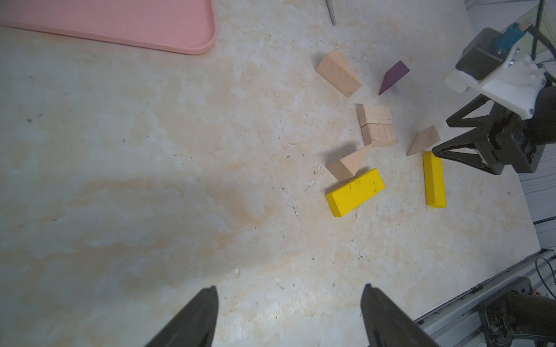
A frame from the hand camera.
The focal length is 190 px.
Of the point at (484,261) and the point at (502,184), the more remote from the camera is the point at (502,184).
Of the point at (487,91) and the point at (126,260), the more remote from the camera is the point at (487,91).
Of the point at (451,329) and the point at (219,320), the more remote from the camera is the point at (451,329).
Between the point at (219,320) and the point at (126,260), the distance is nine centimetres.
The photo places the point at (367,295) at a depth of nine centimetres.
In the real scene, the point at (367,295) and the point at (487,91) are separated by twenty-five centimetres, point to point.
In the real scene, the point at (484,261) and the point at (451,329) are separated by sixteen centimetres, point to point.
